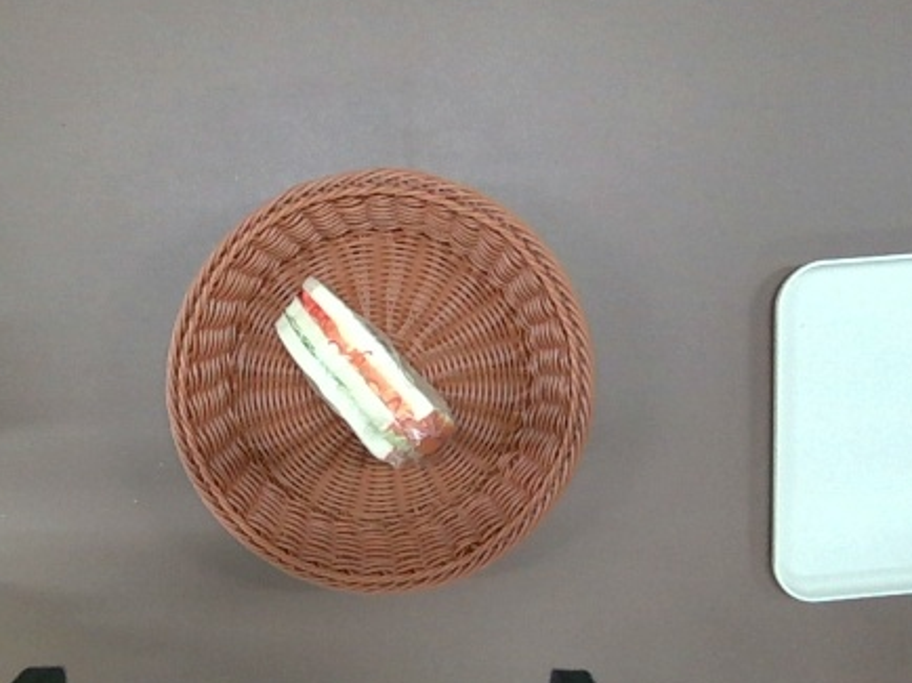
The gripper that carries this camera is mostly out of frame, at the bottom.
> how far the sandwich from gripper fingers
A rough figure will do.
36 cm
